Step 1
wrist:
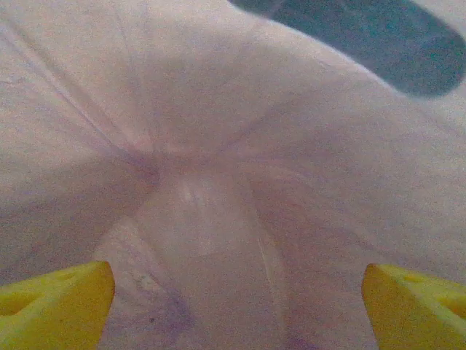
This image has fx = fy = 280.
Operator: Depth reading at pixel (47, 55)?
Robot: Approximately 11.5cm.
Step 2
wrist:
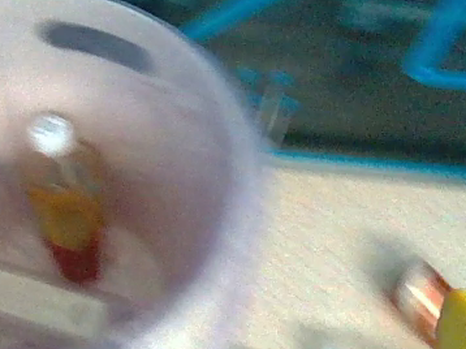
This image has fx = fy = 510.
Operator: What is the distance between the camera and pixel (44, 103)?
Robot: Approximately 41.1cm.
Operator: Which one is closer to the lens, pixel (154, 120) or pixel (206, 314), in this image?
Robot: Pixel (206, 314).
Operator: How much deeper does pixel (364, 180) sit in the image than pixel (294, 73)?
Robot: Approximately 10.8cm.
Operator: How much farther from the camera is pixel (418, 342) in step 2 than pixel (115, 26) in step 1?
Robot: 44.6cm.
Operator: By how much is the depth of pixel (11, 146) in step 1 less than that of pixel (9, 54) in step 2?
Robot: 22.7cm.
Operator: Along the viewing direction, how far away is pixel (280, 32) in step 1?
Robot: Approximately 11.8cm.
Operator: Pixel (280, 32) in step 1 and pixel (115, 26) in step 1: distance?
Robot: Approximately 6.8cm.
